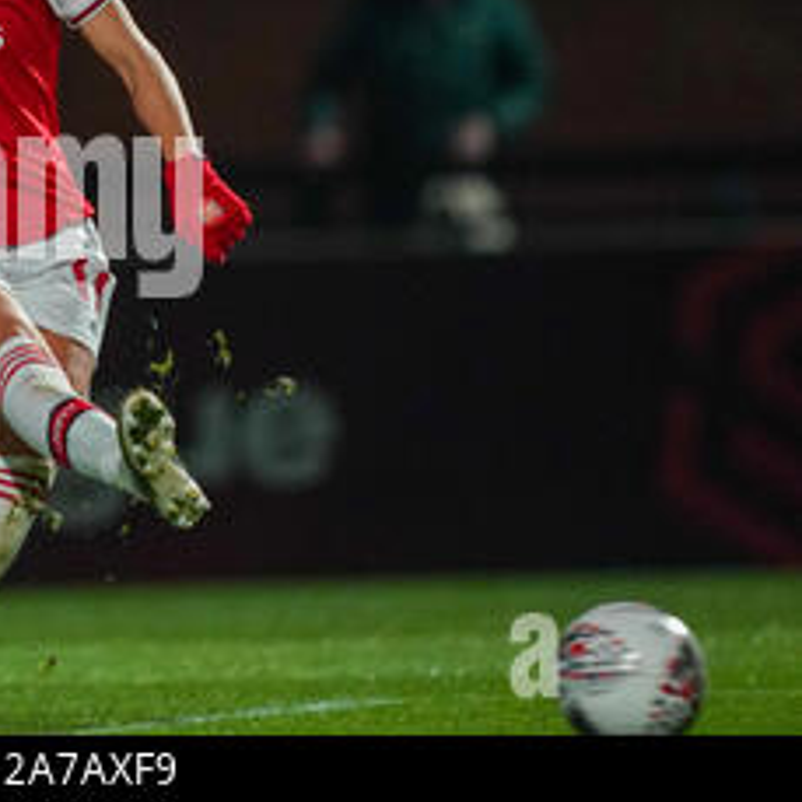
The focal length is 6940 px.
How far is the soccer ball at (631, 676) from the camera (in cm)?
1314.1
